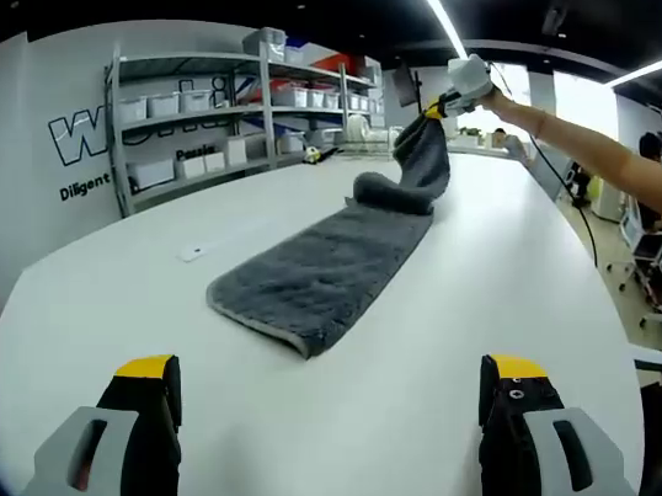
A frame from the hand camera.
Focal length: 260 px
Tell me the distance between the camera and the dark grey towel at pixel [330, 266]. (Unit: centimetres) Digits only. 30.0
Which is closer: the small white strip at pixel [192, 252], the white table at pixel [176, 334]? white table
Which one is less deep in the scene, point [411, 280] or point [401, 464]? point [401, 464]
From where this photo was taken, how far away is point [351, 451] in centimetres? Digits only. 11.5
